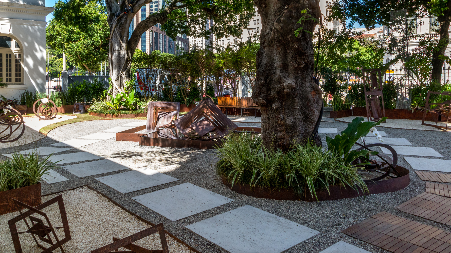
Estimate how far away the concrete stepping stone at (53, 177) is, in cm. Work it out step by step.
Edges: (41, 178), (68, 179)
Real span ≈ 41.0 cm
Apparent span = √((68 - 41)² + (179 - 178)²) = 27 px
Focal length ≈ 300 px
Distance = focal length · real span / apparent span = 300 · 41.0 / 27 = 455.6 cm
